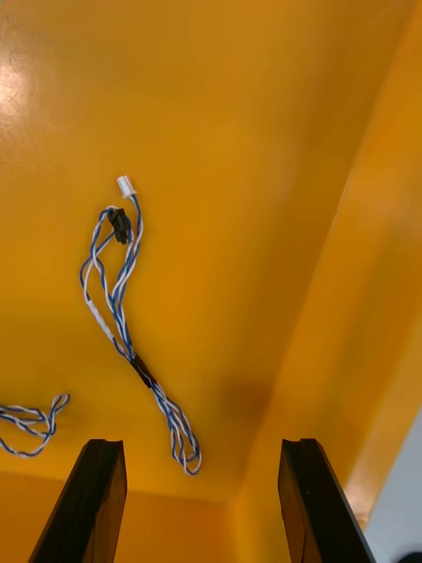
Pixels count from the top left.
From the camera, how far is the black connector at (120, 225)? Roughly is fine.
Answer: 14 cm
